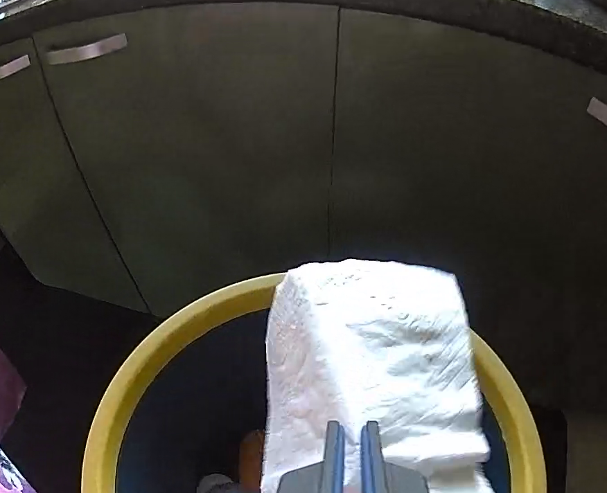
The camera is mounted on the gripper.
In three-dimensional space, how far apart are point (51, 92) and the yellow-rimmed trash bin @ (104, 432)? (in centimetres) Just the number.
51.0
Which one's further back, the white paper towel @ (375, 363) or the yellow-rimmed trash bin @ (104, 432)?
yellow-rimmed trash bin
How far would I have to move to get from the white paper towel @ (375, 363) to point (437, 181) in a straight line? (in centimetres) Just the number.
34.7
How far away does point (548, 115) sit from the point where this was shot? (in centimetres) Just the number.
34.1
